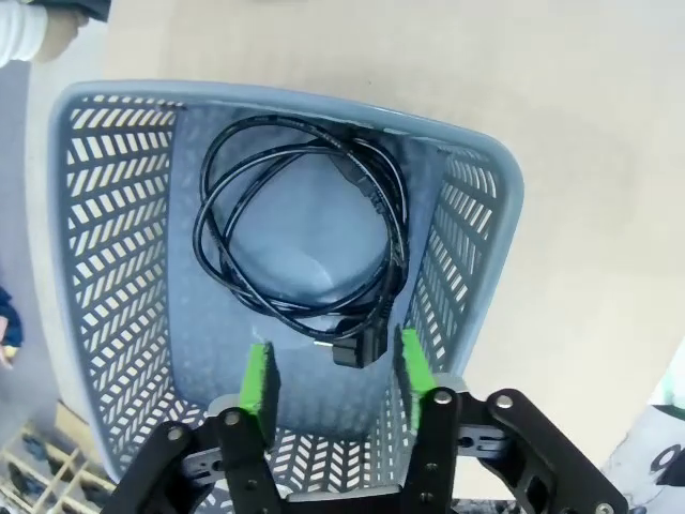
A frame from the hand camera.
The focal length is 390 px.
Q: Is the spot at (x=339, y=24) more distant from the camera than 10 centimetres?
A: Yes
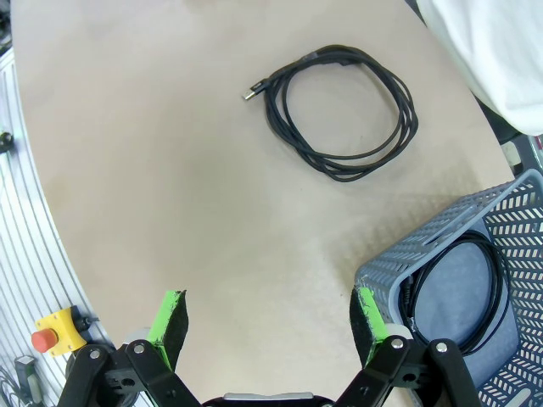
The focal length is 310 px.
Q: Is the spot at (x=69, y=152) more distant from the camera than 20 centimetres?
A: Yes
